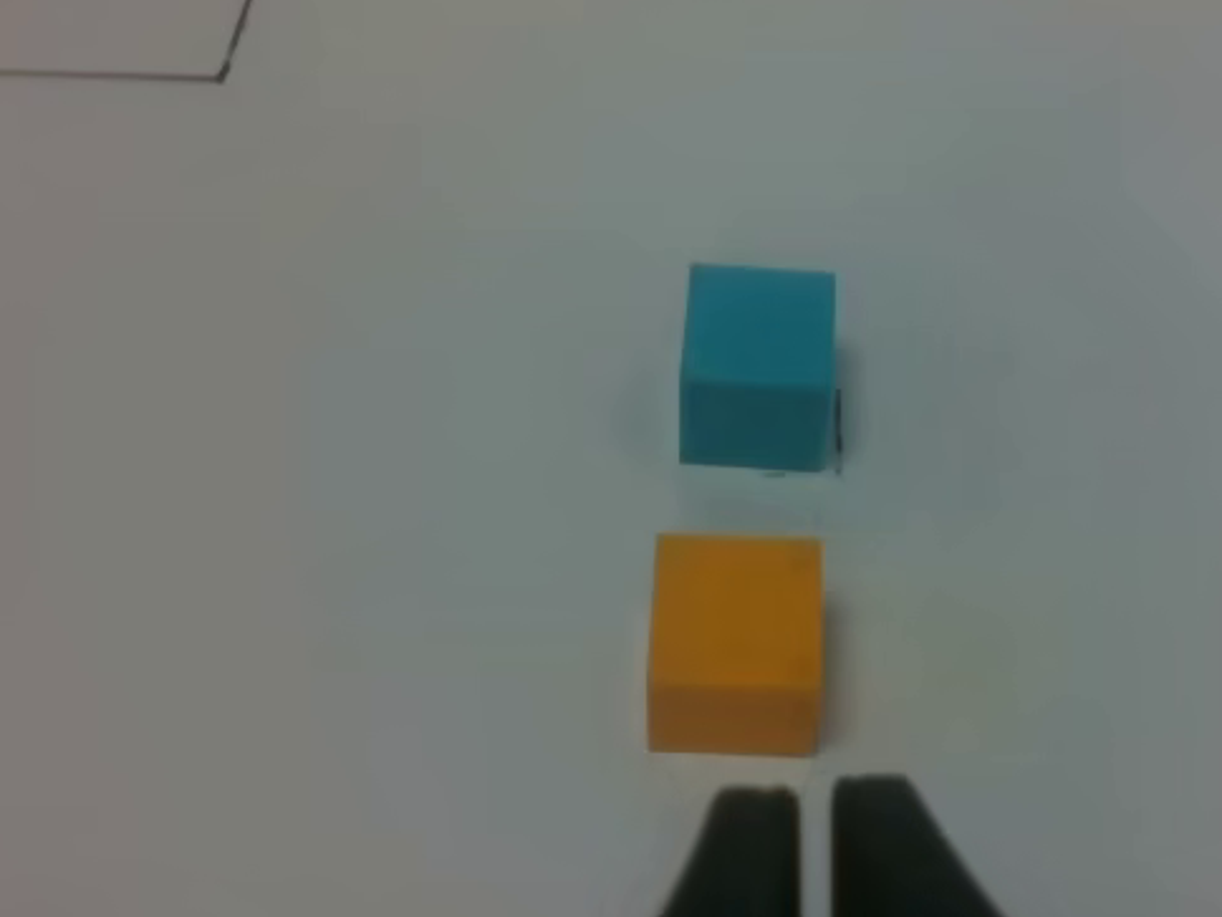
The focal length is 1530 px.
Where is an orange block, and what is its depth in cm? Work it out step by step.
Location: (735, 620)
Opposite edges: (735, 539), (735, 751)
Span in the image = 751 - 539 = 212 px
True span ≈ 5.2 cm
Depth = focal length * true span / span in the image = 1530 * 5.2 / 212 = 37.5 cm
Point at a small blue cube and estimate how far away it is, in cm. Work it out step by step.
Location: (758, 332)
Opposite edges: (753, 466), (764, 269)
Span in the image = sqrt((764 - 753)^2 + (466 - 269)^2) = 197 px
True span ≈ 5.4 cm
Depth = focal length * true span / span in the image = 1530 * 5.4 / 197 = 41.9 cm
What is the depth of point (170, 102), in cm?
50.7
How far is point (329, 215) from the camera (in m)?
0.480
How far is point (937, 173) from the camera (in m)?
0.503
